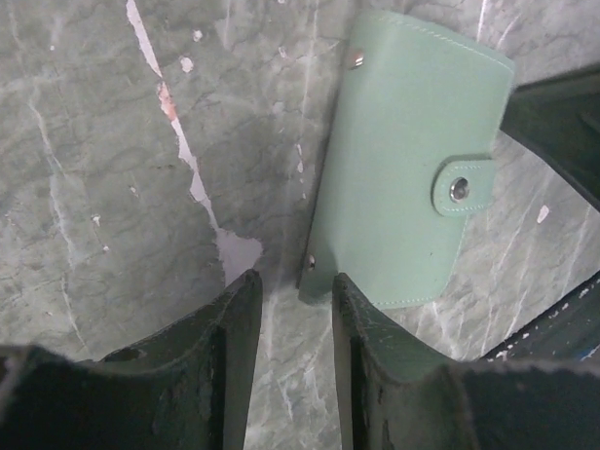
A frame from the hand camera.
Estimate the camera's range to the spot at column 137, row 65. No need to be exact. Roughly 12 centimetres
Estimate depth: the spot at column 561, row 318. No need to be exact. Roughly 28 centimetres
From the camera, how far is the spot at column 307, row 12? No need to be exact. Roughly 13 centimetres
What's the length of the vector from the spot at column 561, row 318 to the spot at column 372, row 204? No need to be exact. Roughly 21 centimetres
